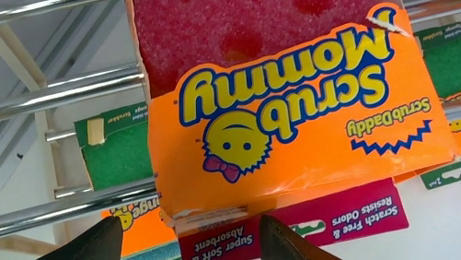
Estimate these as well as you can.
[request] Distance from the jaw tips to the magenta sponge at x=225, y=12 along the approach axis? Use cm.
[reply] 5.9 cm
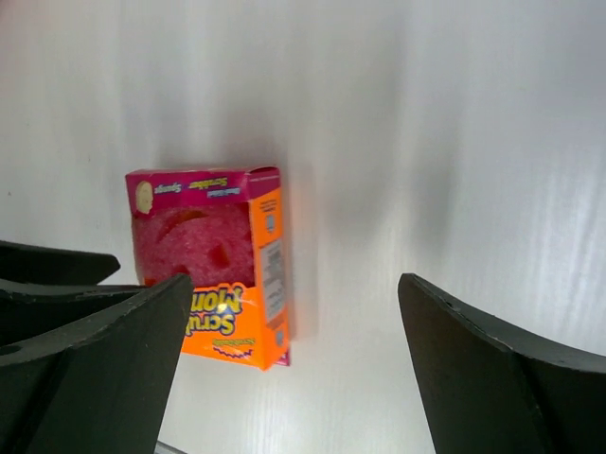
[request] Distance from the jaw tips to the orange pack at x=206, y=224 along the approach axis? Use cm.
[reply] 7.5 cm
